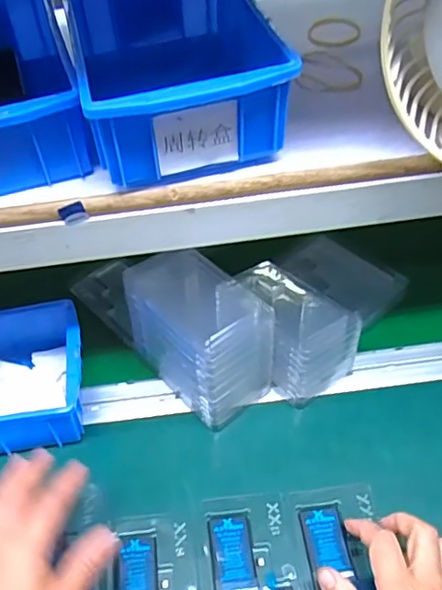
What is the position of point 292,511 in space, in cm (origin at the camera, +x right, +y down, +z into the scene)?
(6.0, 18.1, 45.6)

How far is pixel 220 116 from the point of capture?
0.361m

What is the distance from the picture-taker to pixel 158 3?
475 millimetres

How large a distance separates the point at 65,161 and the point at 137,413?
26.0 centimetres

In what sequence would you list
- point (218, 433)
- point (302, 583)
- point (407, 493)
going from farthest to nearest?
point (218, 433) > point (407, 493) > point (302, 583)

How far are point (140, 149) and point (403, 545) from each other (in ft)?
1.114

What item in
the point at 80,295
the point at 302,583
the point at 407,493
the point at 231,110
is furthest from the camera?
the point at 80,295

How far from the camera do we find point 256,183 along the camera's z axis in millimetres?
397

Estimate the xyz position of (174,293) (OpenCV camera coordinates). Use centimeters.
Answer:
(-4.4, -0.1, 51.7)

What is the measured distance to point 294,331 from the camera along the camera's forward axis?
0.549 meters

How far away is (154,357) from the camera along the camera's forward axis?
1.789ft

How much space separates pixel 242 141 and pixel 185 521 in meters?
0.299

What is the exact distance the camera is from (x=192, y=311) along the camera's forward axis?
1.697 ft

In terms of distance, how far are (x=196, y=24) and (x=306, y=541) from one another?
44.0 centimetres

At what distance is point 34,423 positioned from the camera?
469 millimetres

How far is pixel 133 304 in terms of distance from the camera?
528 mm

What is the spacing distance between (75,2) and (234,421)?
37.7 cm

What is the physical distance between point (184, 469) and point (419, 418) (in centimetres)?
22.9

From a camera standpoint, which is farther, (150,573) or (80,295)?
(80,295)

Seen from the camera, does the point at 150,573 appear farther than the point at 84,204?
Yes

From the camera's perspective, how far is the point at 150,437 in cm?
52.1

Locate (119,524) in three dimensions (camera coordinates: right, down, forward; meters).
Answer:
(-0.084, 0.190, 0.444)

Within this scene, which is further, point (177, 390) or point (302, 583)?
point (177, 390)
